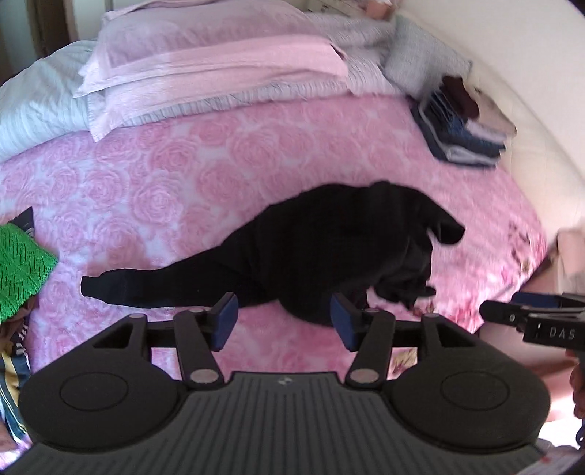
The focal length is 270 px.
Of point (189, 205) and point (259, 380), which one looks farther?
point (189, 205)

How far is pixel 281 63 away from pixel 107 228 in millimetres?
568

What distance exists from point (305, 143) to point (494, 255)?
0.692 metres

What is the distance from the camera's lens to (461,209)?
2.436 ft

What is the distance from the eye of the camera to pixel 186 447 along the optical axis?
38 mm

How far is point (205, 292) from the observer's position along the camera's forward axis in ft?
1.518

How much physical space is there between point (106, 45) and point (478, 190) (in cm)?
127.2

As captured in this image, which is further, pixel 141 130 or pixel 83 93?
pixel 141 130

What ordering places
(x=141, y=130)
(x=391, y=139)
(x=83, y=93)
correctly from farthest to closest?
1. (x=391, y=139)
2. (x=141, y=130)
3. (x=83, y=93)

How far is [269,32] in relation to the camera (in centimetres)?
60.7

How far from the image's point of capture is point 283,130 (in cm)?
72.1

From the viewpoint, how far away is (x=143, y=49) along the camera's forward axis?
1.556 ft

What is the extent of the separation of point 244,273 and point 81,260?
1.194 feet

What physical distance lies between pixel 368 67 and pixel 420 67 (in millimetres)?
213

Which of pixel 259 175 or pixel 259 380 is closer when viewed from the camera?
pixel 259 380

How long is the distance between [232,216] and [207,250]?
0.335ft

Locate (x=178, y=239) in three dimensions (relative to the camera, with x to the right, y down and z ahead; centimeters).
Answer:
(-21.4, 0.4, 52.5)

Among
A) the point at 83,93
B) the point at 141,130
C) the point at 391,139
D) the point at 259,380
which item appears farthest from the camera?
the point at 391,139

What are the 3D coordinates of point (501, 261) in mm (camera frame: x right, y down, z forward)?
(708, 78, 686)

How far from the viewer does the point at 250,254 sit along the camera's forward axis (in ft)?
1.618

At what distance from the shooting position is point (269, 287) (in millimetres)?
483

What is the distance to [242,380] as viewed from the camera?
6.1cm

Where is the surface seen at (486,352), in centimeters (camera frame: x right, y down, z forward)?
(6.1, 3.5, 6.1)
